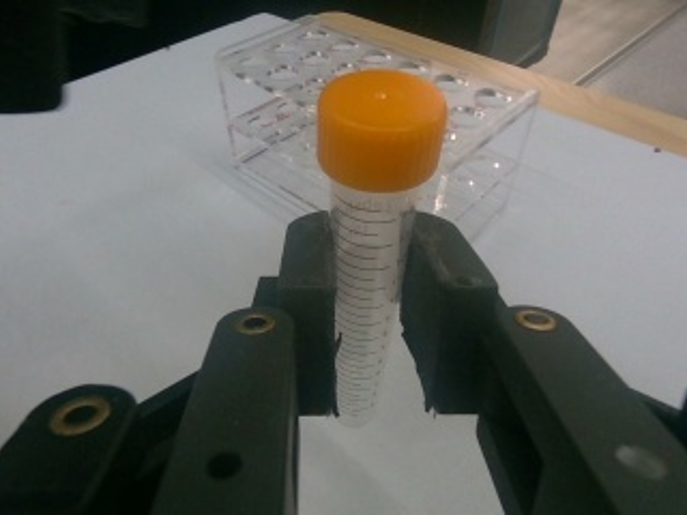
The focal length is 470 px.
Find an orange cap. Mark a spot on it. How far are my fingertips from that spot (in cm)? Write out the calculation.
Where the fingertips would meet: pixel (371, 284), depth ≈ 11.2 cm
Orange cap: pixel (381, 104), depth ≈ 6.4 cm
Ahead = object depth − fingertip depth = 6.4 − 11.2 = -4.8 cm
Right of the fingertips ≈ -0.2 cm
Down from the fingertips ≈ -2.7 cm
Total distance = √(ahead² + right² + down²) = √((-4.8)² + (-0.2)² + (-2.7)²) = 5.5 cm
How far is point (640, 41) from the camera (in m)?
2.14
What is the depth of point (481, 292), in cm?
7.5
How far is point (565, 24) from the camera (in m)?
2.26
